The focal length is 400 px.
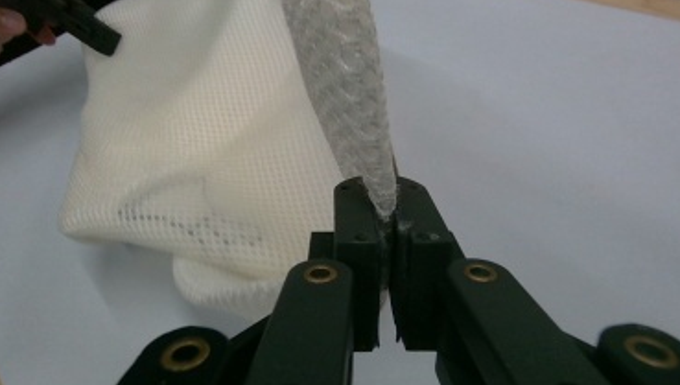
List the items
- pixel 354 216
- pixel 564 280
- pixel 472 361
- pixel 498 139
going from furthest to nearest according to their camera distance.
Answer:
pixel 498 139 → pixel 564 280 → pixel 354 216 → pixel 472 361

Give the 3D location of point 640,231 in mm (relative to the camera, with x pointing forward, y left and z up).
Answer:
(214, -166, -21)

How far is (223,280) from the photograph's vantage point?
218mm

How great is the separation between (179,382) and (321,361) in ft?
0.061

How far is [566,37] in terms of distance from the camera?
1.065ft

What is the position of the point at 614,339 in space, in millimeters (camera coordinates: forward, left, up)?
(55, -39, -21)

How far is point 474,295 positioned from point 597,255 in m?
0.189

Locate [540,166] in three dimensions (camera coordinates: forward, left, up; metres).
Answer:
(0.253, -0.129, 0.017)

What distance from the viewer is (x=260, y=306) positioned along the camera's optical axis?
0.206 metres

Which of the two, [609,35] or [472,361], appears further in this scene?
[609,35]

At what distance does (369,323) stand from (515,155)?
22.1 centimetres

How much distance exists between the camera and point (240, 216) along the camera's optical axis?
0.738 ft

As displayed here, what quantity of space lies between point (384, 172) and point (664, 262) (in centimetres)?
19.5

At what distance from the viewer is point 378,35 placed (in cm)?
38.8

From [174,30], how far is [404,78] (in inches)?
7.65

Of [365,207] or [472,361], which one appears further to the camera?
[365,207]

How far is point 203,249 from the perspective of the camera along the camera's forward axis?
8.72 inches

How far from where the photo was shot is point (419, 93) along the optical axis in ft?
1.058

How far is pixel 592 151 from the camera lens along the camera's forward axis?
252 mm

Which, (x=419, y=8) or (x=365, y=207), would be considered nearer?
(x=365, y=207)

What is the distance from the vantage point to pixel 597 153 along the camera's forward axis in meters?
0.250

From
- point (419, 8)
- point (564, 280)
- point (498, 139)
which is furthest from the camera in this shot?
point (419, 8)

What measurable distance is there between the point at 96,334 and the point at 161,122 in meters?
0.145
